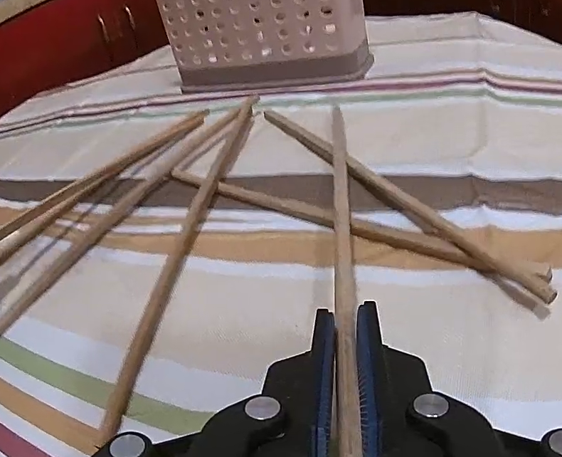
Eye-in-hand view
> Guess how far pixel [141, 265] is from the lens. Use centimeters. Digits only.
21.9
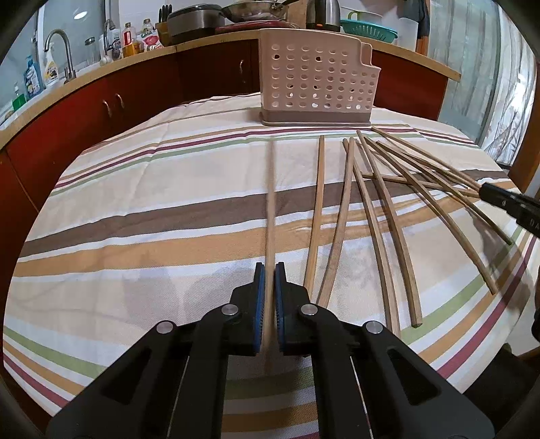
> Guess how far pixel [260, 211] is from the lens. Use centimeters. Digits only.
16.8
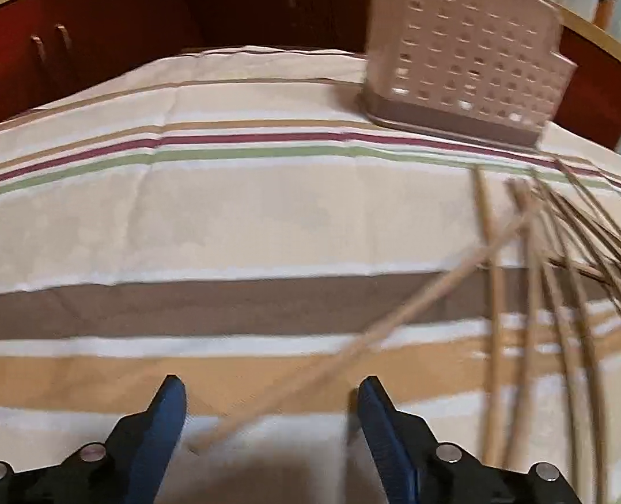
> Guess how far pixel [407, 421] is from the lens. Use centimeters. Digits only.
8.6
